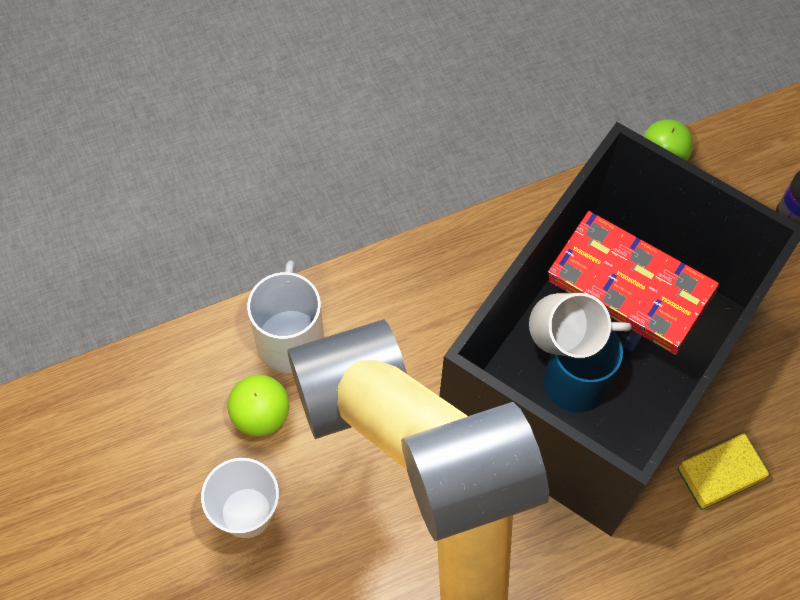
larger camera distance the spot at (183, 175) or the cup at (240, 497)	the spot at (183, 175)
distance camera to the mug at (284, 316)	5.3 feet
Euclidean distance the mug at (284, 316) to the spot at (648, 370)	1.6 feet
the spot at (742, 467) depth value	5.0 feet
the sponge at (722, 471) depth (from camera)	5.0 feet
